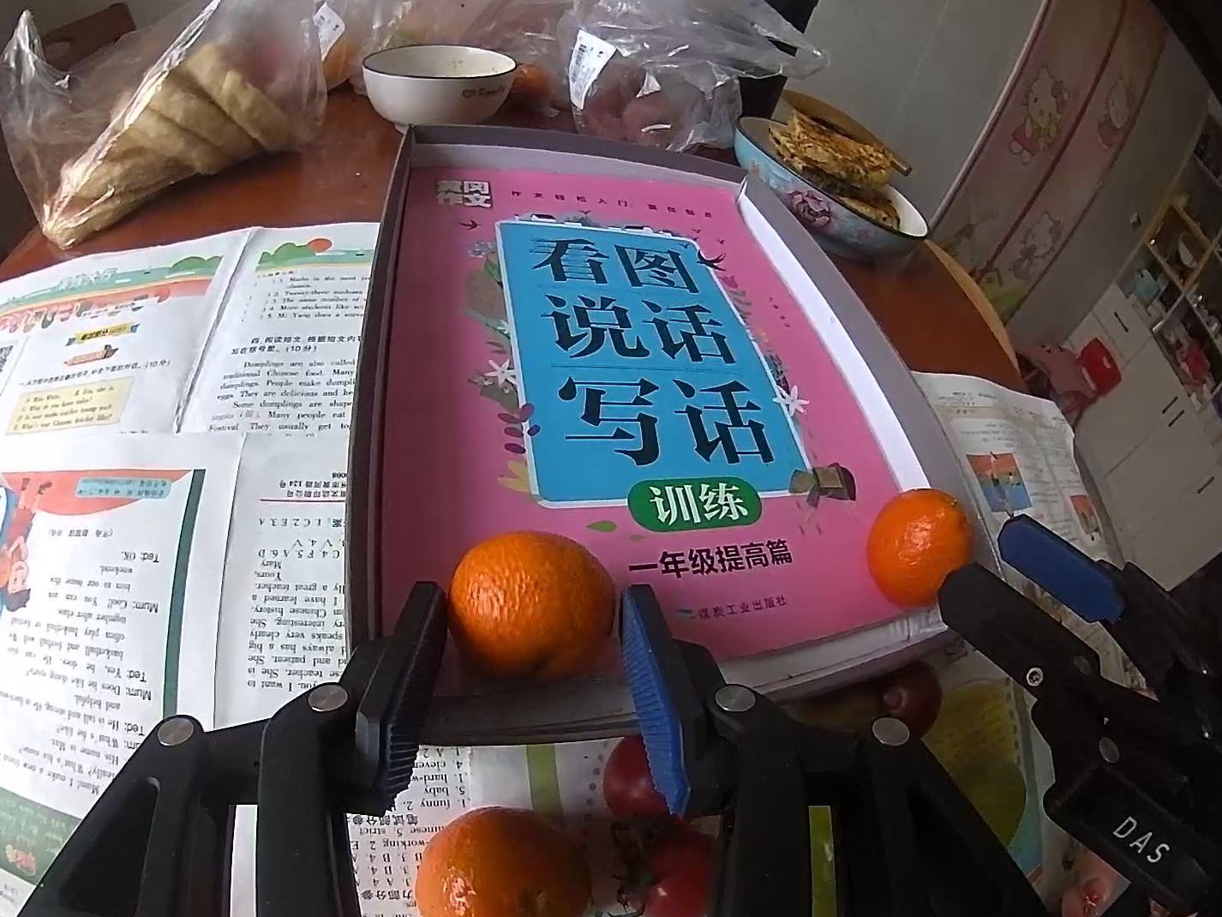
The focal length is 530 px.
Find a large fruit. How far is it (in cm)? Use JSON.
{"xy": [531, 600], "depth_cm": 10.6}
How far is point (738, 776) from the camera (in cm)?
6.0
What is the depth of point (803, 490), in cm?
18.7
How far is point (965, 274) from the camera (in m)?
0.463
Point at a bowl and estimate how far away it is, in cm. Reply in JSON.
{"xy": [417, 86], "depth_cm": 27.6}
